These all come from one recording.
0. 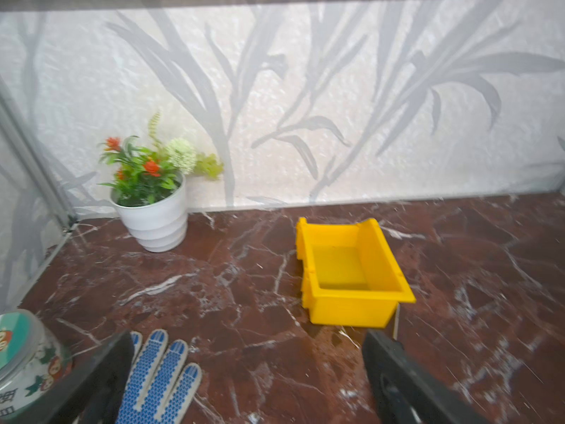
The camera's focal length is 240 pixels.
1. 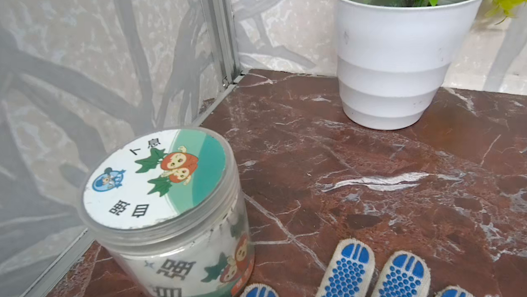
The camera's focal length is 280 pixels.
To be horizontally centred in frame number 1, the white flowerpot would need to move left.
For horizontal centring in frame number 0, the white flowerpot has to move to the right.
